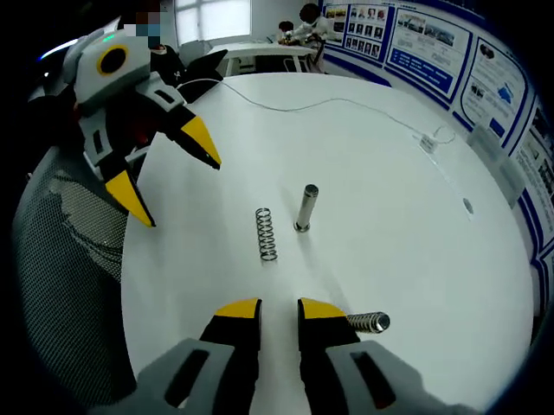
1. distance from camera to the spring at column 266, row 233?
Roughly 0.181 m
